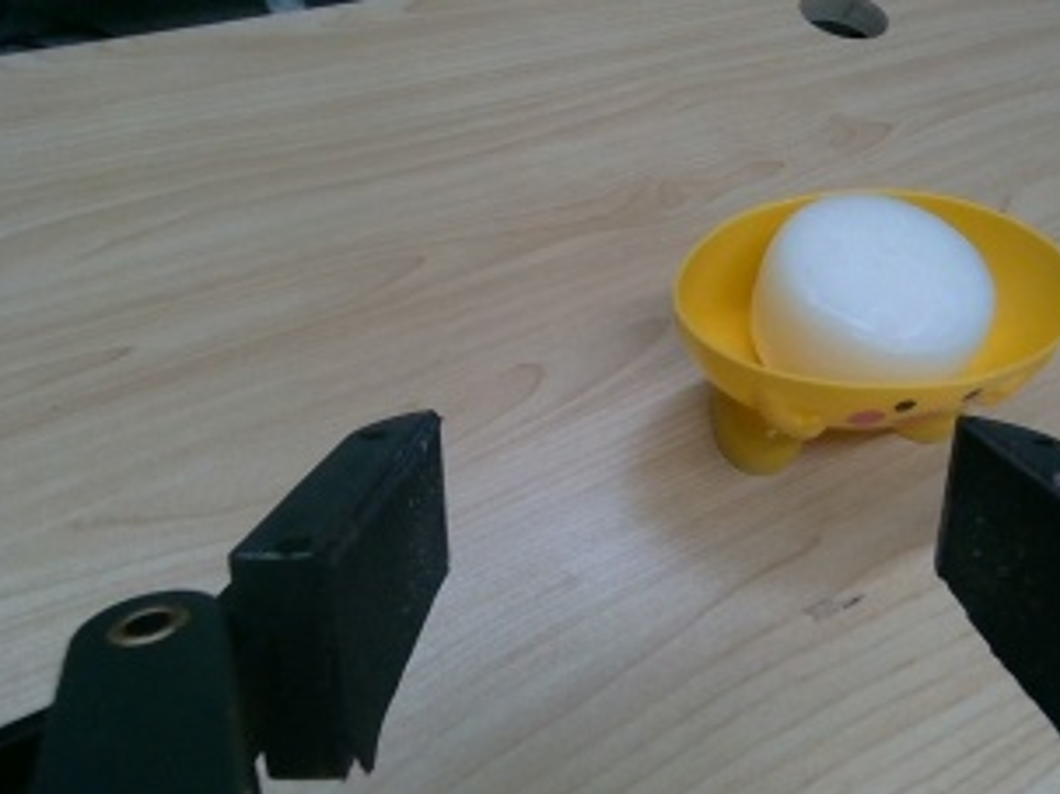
1. Suppose the planner mirrors the frame horizontally. Which side, right or left, holds the white ball?
[a] left
[b] right
a
2. Would rotating the camera to the left push the white ball further from the centre of view?
[a] no
[b] yes
b
